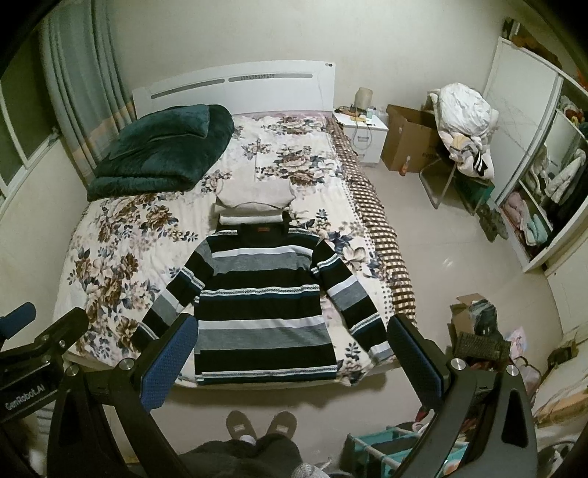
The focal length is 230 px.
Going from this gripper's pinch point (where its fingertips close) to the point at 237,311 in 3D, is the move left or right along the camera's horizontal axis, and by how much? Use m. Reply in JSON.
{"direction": "left", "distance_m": 0.180}

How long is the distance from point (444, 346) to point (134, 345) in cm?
158.5

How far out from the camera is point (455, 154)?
4.213 feet

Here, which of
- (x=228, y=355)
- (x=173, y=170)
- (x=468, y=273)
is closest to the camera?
(x=228, y=355)

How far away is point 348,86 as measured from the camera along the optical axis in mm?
1590

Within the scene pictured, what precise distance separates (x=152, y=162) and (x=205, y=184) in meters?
0.34

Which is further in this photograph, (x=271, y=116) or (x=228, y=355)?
(x=271, y=116)

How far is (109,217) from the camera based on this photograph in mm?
958

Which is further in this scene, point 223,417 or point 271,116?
point 271,116

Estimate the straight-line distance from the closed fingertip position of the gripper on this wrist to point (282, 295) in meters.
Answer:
0.62

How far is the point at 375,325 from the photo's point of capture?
0.68 metres

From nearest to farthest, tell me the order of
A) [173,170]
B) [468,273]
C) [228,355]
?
1. [228,355]
2. [173,170]
3. [468,273]

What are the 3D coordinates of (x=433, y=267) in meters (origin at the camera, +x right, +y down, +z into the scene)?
(1.022, 0.117, 1.405)

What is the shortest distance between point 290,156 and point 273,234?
0.62m

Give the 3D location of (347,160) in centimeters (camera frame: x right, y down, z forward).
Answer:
(32.6, -53.2, 122.6)

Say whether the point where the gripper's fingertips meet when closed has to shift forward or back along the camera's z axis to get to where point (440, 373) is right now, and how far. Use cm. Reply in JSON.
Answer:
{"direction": "back", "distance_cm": 6.1}

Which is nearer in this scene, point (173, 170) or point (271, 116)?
point (173, 170)

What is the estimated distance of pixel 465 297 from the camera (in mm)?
1127

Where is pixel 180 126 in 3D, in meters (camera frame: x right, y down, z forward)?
(-0.671, -0.759, 1.106)

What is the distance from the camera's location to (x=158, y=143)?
1.06 metres

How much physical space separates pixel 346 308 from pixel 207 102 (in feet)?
6.31

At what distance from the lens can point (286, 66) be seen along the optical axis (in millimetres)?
1397

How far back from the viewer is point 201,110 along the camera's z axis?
1.23 metres

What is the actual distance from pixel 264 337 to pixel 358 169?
100.1 centimetres

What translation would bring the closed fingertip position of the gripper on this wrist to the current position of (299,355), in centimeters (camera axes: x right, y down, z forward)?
(2.5, 28.5, 52.3)

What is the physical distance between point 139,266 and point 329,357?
2.744 ft

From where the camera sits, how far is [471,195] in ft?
5.79
